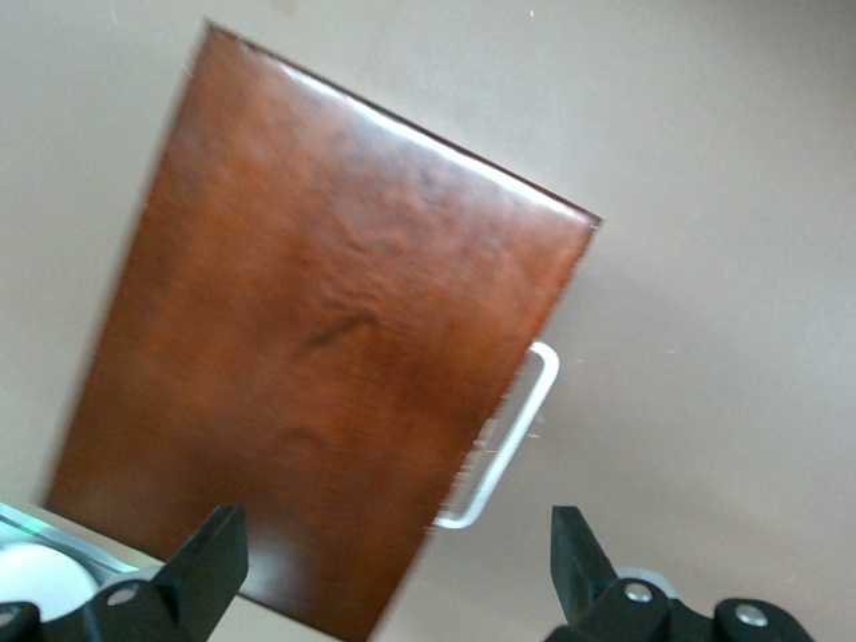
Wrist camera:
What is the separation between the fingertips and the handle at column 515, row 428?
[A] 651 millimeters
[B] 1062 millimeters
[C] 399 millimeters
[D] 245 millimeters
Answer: C
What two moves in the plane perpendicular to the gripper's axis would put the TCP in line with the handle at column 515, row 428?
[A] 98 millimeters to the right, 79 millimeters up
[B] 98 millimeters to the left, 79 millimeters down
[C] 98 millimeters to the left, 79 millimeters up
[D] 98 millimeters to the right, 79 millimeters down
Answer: D
